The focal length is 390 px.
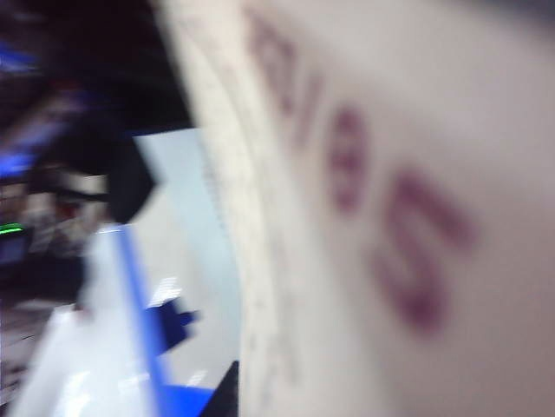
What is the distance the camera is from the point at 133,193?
1259 mm

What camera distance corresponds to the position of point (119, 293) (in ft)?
1.341

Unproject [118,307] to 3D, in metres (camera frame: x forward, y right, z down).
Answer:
(0.402, -0.166, 0.101)

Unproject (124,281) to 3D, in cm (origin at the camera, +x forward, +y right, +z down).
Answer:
(40.7, -16.3, 7.7)

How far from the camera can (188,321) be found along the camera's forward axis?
46.7cm

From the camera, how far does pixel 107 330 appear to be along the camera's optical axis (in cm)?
40.8

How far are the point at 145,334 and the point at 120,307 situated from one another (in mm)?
62

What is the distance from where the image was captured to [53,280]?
0.421 metres

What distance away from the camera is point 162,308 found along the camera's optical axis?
16.77 inches

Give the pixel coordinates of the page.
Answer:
[390, 218]

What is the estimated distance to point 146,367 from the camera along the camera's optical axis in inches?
12.76

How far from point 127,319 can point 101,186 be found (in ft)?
4.034

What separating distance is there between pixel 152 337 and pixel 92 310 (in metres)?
0.151

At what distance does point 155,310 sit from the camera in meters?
0.398

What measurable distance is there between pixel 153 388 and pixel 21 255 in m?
0.214
